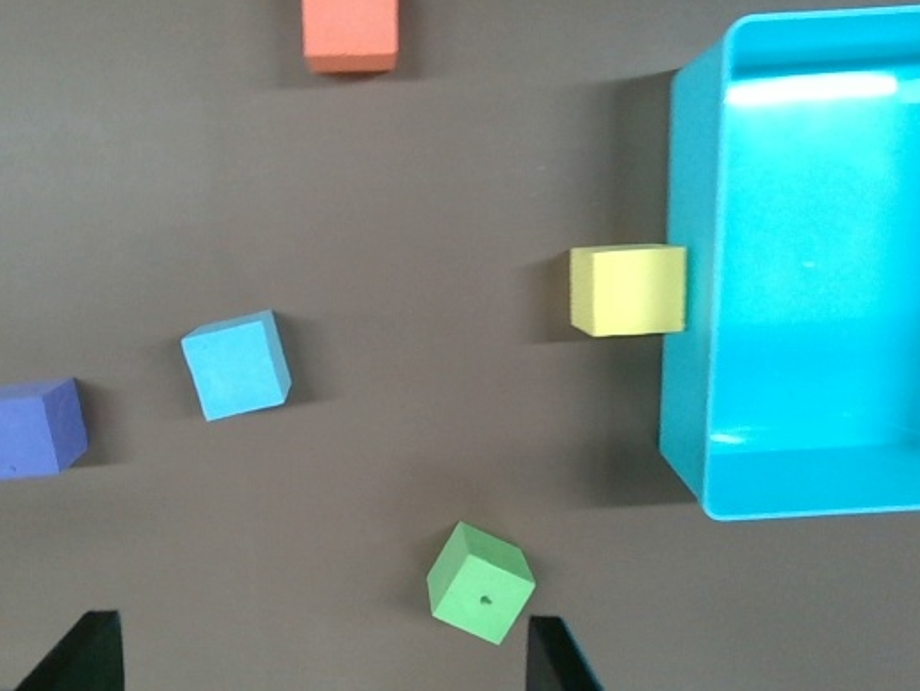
### If I add a logo on one half, which half makes it overlap the blue block at pixel 235,358, right or left?
(A) left
(B) right
A

### If I nudge the blue block at pixel 235,358 horizontally to increase its separation from the gripper, does it move left or right?
(A) left
(B) right
A

